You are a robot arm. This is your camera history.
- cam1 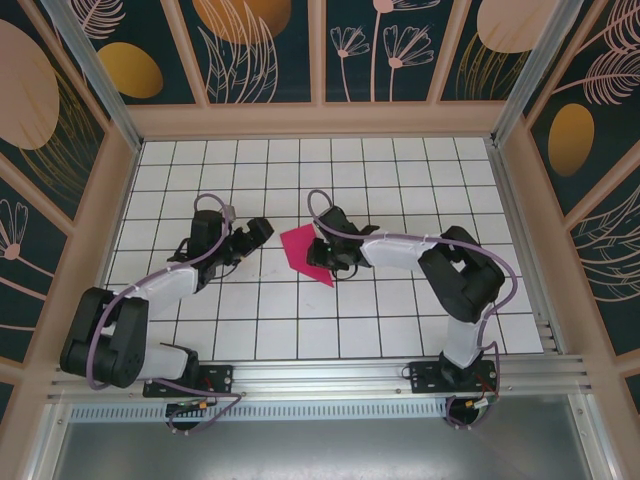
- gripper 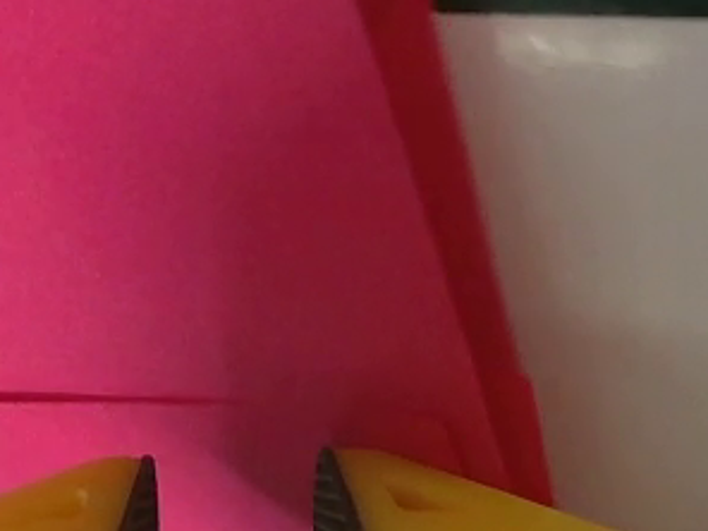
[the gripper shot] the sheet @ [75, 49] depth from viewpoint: 3.9 inches
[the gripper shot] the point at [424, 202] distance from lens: 3.6 inches
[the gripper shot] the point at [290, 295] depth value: 3.8 inches
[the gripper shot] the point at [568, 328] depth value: 3.9 inches
